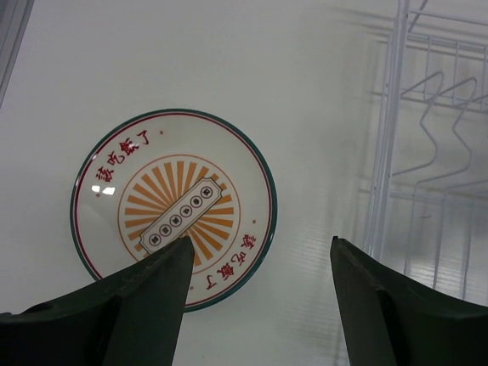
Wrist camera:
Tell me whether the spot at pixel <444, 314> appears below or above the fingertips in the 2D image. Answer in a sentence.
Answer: In the 2D image, the spot at pixel <444, 314> is below the fingertips.
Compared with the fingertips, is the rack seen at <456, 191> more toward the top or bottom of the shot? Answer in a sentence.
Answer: The rack seen at <456, 191> is closer to the top edge than the fingertips.
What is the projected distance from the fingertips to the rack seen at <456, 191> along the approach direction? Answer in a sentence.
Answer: Ignoring sideways offset, the rack seen at <456, 191> is ahead of the fingertips along the tool axis by 155 millimetres.
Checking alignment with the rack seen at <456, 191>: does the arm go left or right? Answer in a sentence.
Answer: From the hand's current position, the rack seen at <456, 191> is to the right.
